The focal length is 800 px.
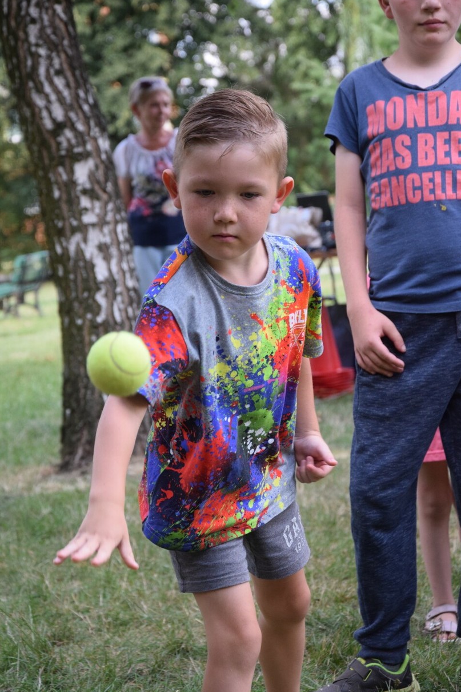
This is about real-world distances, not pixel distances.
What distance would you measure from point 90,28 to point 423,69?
23.6 metres

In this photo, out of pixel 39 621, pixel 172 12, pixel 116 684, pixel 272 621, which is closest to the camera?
pixel 272 621

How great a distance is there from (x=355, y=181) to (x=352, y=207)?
70 millimetres

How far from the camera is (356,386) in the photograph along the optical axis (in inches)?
85.1

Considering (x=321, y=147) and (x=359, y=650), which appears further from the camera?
(x=321, y=147)

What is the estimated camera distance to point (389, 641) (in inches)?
83.9

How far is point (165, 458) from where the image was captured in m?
1.72

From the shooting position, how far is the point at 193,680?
2287mm

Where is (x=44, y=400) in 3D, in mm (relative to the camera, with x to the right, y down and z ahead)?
(-1722, 505, 7381)

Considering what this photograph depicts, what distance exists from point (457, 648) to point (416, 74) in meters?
1.65

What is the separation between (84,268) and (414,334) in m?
2.81

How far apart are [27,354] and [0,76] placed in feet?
55.9

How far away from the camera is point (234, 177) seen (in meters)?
1.59

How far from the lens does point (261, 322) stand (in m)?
1.73

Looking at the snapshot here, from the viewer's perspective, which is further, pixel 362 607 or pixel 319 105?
pixel 319 105

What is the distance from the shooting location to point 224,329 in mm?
1661

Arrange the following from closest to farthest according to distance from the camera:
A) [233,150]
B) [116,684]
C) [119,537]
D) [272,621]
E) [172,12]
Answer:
[119,537], [233,150], [272,621], [116,684], [172,12]

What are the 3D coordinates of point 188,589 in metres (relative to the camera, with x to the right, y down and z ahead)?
(-0.09, 0.53, 1.72)

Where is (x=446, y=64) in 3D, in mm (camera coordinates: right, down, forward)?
(555, -723, 2049)

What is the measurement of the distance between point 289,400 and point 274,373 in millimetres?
139

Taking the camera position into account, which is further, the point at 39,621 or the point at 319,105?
the point at 319,105

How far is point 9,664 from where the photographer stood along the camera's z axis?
7.99 feet

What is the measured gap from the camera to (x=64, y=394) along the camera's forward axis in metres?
4.69
